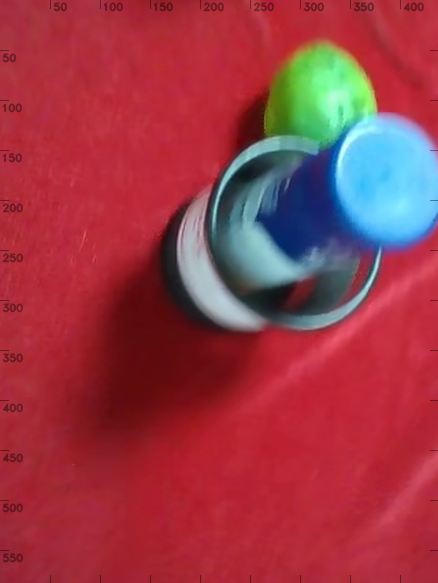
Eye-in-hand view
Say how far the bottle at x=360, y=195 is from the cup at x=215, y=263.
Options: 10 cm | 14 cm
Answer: 10 cm
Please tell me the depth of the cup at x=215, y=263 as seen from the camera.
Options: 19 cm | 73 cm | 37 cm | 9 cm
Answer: 37 cm
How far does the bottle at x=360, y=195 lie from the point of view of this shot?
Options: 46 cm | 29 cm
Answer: 29 cm
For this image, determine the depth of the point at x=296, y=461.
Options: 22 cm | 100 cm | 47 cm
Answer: 47 cm
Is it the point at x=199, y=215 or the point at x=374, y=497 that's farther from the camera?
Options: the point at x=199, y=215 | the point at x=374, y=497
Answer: the point at x=374, y=497
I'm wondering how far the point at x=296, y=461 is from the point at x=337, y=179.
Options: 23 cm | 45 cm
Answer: 23 cm
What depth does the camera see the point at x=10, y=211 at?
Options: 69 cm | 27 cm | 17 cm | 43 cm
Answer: 43 cm
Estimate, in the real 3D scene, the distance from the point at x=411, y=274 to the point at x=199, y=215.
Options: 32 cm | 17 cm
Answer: 17 cm
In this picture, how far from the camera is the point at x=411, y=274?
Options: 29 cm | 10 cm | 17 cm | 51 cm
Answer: 51 cm
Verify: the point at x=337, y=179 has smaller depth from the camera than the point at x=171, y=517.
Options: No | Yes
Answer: Yes
